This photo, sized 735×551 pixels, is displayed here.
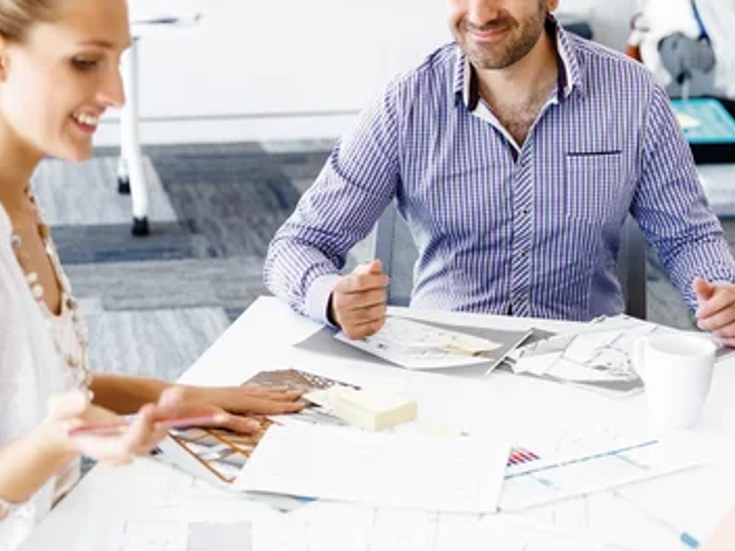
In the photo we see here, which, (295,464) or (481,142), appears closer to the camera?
(295,464)

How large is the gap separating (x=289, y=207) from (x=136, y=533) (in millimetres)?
3878

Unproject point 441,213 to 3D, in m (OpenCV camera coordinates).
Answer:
(0.13, -0.11, 2.43)

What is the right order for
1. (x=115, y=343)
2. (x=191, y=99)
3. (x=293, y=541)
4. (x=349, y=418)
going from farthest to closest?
1. (x=191, y=99)
2. (x=115, y=343)
3. (x=349, y=418)
4. (x=293, y=541)

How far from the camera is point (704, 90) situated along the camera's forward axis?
18.6ft

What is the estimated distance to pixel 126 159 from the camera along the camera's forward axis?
495cm

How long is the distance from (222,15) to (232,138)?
0.55 metres

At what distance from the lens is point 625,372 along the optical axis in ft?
6.04

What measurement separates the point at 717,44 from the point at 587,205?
3.58 meters

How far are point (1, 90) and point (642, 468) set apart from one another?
81 centimetres

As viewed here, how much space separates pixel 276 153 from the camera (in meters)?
6.04

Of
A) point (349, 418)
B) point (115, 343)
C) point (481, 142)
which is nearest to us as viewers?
point (349, 418)

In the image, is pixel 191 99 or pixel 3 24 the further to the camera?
pixel 191 99

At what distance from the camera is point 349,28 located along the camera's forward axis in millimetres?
6192

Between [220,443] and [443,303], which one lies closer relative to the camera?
[220,443]

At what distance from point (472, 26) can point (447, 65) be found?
3.7 inches

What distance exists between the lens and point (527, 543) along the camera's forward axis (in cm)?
140

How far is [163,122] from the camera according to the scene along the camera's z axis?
6.16 m

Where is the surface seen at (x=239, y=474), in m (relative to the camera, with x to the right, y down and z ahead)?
(-0.14, 0.21, 1.51)

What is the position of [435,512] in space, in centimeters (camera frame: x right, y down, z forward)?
(7, 24, 145)

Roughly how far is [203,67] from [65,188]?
100 cm

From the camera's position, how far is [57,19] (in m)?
1.47

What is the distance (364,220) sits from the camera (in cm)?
240
